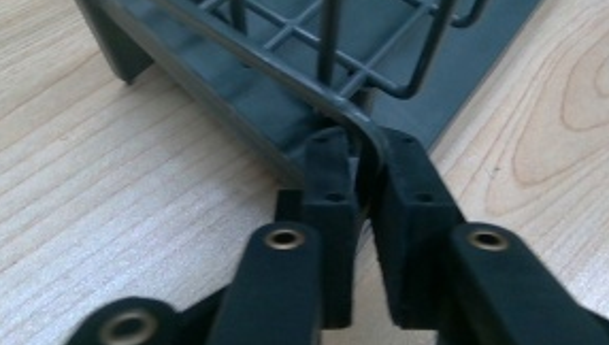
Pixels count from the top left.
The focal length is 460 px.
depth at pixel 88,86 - 148 mm
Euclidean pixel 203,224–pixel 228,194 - 11 mm
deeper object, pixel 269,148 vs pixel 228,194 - Pixel 228,194
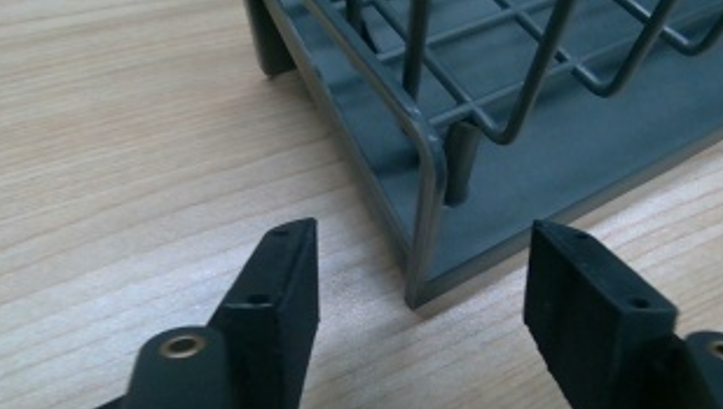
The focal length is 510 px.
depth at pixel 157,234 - 137 mm
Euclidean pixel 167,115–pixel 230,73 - 25 mm
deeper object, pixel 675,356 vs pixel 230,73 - Pixel 230,73
